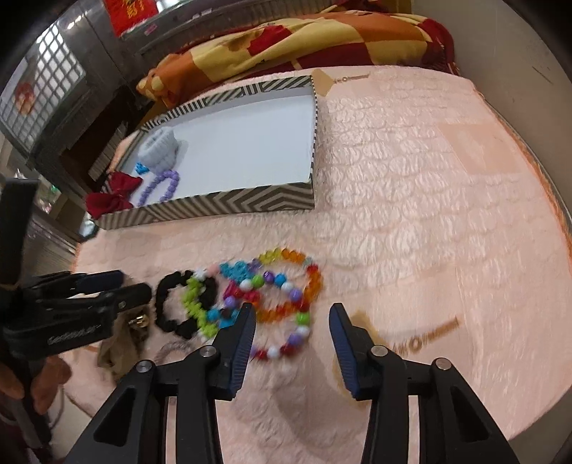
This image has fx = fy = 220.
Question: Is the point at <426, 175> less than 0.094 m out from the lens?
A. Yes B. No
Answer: B

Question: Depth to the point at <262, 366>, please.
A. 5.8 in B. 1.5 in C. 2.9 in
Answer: A

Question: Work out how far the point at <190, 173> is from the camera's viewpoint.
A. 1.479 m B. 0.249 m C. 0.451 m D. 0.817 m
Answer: B

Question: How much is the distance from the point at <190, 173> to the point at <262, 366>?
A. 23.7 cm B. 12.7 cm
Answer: A

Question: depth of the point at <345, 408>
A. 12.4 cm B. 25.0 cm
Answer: A

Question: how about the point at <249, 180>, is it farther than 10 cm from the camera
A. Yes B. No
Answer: A

